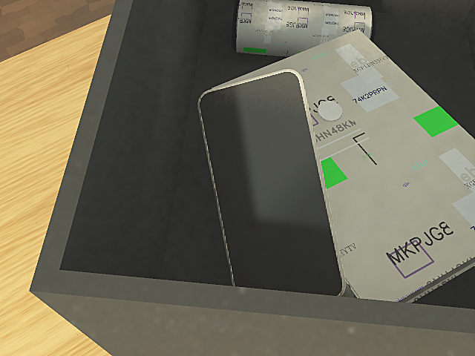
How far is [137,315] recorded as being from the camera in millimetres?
184

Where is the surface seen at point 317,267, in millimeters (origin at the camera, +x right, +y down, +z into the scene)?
(49, 55, 299)

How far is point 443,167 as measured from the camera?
0.345 metres

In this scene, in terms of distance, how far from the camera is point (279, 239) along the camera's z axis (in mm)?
305

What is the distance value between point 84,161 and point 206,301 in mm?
73

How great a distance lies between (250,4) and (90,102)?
297mm

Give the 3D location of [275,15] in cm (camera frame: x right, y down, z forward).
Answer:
(3.6, -15.2, 45.5)

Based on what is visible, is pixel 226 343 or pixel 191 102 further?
pixel 191 102

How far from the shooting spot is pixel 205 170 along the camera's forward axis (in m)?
0.438

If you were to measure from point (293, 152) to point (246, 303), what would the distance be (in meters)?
0.154

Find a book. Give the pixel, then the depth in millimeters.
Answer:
(388,171), 344 millimeters

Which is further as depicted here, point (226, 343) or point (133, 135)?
point (133, 135)

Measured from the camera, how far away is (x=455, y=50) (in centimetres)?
51.5

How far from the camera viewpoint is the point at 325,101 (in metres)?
0.383

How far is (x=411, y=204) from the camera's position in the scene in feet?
1.079

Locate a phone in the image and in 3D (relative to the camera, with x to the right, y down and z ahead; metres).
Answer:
[271,186], at (0.021, 0.005, 0.307)

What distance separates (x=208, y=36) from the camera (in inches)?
20.30

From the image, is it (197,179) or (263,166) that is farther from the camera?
(197,179)

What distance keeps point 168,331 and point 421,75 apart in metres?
0.400
